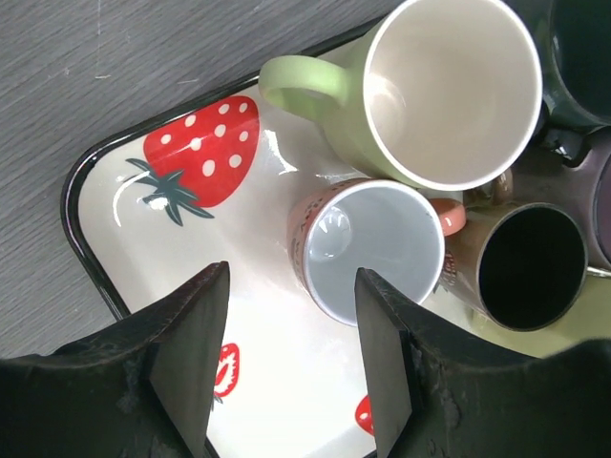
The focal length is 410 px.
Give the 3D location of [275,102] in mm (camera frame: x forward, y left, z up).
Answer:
(202, 15, 62)

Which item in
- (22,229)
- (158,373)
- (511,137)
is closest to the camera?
(158,373)

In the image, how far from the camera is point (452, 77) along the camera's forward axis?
21.8cm

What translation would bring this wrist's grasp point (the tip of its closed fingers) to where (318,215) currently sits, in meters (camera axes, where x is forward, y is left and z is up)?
(0.028, -0.011, 0.023)

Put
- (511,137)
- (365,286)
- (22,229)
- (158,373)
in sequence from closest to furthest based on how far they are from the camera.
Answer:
(158,373) → (365,286) → (511,137) → (22,229)

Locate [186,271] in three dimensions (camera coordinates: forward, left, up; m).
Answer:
(0.254, 0.074, -0.026)

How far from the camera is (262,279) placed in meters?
0.267

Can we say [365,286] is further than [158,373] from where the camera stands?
Yes

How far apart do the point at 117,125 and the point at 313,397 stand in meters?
0.218

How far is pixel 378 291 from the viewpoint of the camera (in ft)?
0.379

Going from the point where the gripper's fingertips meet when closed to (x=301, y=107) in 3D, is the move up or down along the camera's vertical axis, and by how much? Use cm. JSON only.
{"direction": "up", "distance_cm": 8.1}

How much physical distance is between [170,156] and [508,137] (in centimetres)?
18.0

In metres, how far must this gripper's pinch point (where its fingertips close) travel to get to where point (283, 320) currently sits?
0.133

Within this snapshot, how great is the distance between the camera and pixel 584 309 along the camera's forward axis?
0.215 meters

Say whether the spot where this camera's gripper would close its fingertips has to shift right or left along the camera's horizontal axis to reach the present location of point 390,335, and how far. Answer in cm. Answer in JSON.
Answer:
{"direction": "right", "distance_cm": 2.5}

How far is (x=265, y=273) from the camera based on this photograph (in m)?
0.267

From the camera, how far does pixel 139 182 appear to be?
0.240 meters

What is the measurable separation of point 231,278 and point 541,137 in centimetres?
19.5

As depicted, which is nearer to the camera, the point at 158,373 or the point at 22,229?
the point at 158,373

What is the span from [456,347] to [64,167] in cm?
23.7

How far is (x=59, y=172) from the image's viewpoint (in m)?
0.234

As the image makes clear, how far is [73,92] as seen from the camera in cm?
23.0

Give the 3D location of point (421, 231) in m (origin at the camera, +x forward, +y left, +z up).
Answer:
(0.201, -0.056, -0.001)

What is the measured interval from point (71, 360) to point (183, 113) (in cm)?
19.0

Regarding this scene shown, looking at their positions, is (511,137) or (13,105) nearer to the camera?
(511,137)

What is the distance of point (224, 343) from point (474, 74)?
211mm

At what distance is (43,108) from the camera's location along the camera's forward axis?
0.228 meters
